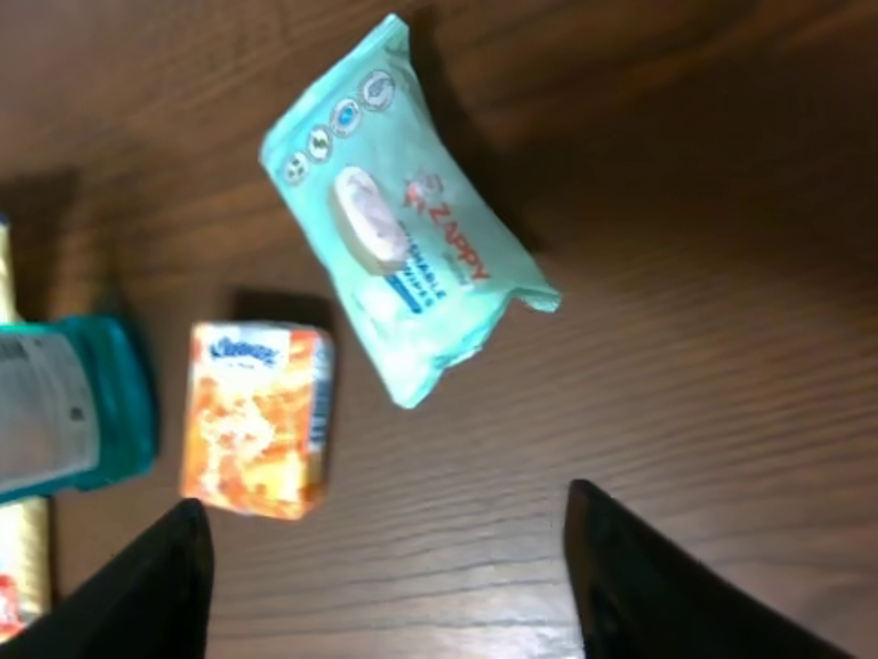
Query: For a person facing the camera, which one is on their right, the teal packet at [427, 264] or the orange Kleenex pack?
Options: the teal packet | the orange Kleenex pack
Result: the orange Kleenex pack
Query: A person facing toward the camera: which side of the orange Kleenex pack is the teal packet at [427, 264] on for them, right or left?
Options: left | right
Result: left
Query: Viewing this photo on a small screen that starts at the top and scrolls down, which of the orange Kleenex pack or the teal packet at [427, 264] comes into view first?
Options: the teal packet | the orange Kleenex pack
Result: the teal packet
